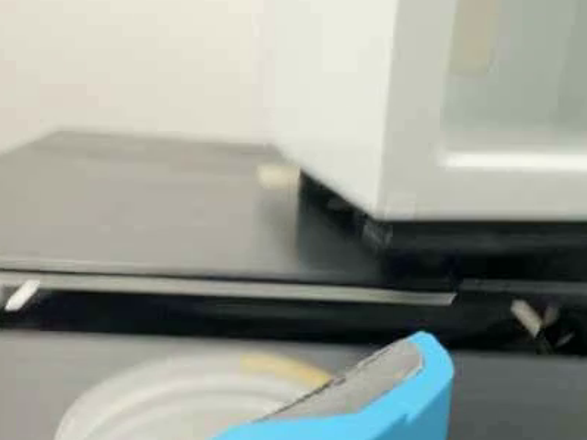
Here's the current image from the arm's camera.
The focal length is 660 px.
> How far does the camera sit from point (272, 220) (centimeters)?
Depth: 51.5 centimeters.
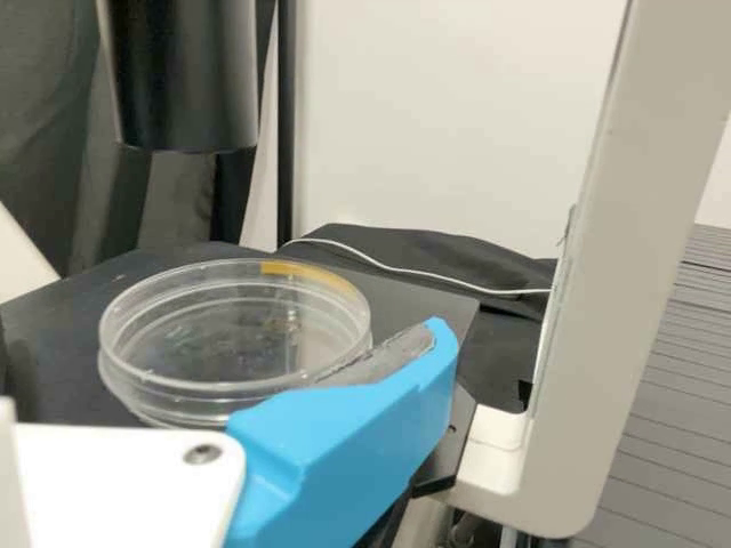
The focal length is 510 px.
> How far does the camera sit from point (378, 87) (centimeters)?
Depth: 88.3 centimeters.
